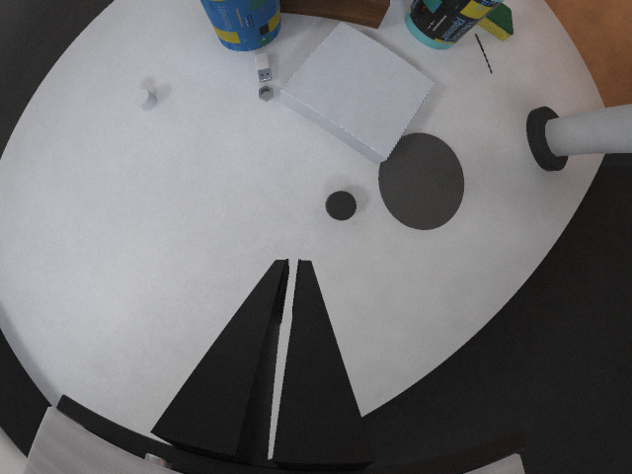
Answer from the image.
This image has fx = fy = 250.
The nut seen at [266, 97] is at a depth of 0.205 meters.
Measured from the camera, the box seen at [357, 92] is 0.185 meters away.
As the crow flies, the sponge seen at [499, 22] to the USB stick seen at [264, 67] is 0.309 meters.
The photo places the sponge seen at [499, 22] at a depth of 0.182 meters.
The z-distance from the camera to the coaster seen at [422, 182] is 0.228 meters.
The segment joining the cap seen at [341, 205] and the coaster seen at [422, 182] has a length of 0.086 meters.
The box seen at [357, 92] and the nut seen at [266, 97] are 0.083 meters apart.
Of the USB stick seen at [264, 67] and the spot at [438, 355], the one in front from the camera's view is the USB stick seen at [264, 67].
